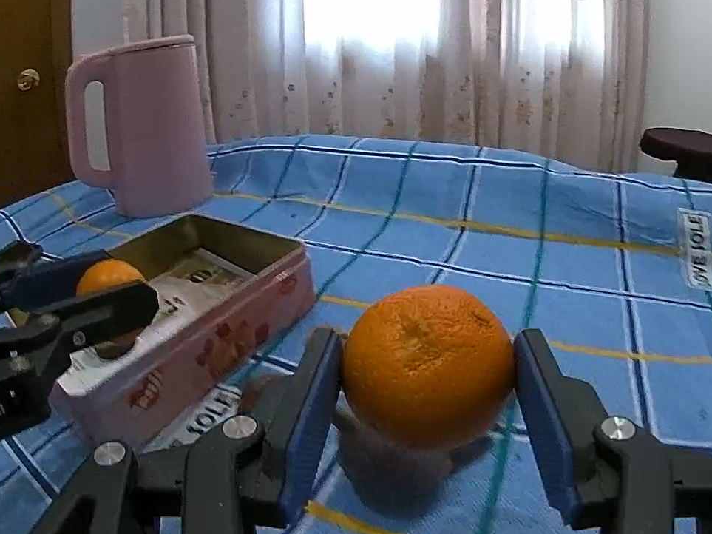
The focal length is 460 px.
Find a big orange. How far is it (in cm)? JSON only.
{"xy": [429, 355], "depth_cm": 10.5}
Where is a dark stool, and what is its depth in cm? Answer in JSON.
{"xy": [708, 158], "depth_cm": 167.1}
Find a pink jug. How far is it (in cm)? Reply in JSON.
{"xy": [158, 169], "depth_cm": 47.6}
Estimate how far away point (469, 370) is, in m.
0.104
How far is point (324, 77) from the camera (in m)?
1.251
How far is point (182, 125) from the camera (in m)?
0.485
